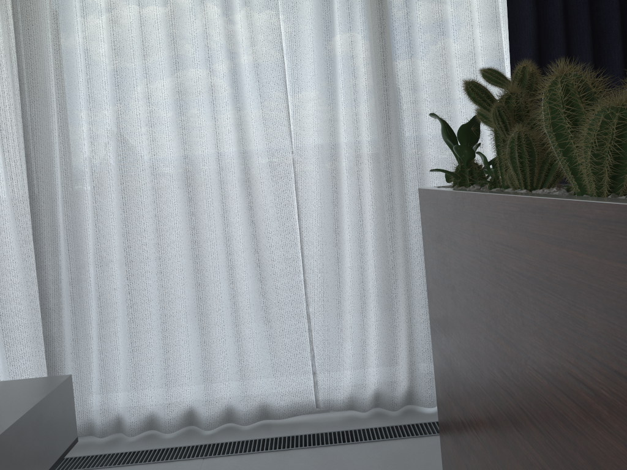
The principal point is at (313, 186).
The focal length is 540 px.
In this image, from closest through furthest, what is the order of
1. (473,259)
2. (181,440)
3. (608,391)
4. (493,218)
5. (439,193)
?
1. (608,391)
2. (493,218)
3. (473,259)
4. (439,193)
5. (181,440)

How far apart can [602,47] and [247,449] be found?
7.10 feet

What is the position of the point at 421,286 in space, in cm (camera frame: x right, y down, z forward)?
(45, 42, 227)

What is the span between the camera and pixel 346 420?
2.25 meters

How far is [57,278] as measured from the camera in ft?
7.49

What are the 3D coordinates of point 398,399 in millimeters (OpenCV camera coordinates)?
(356, 896, 2273)

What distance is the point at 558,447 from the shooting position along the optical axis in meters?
0.76

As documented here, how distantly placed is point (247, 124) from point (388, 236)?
0.75 m

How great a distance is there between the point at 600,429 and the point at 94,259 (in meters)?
2.04

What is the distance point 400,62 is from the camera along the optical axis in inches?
90.2

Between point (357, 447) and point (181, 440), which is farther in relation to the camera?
point (181, 440)

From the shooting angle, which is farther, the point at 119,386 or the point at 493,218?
the point at 119,386

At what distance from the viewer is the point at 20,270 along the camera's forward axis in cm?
230

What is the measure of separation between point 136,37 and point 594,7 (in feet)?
6.31

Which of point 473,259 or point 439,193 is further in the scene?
point 439,193

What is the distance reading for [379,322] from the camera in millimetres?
2312

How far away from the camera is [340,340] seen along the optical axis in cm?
226

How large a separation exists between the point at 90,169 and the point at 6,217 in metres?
0.44

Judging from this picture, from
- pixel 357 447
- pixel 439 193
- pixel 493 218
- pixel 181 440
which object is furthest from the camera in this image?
pixel 181 440

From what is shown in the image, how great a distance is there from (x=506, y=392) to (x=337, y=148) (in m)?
1.39

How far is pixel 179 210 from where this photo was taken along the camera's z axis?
90.4 inches

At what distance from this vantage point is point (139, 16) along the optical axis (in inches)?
88.0

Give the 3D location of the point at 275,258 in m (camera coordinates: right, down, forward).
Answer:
(-0.16, 0.30, 2.29)
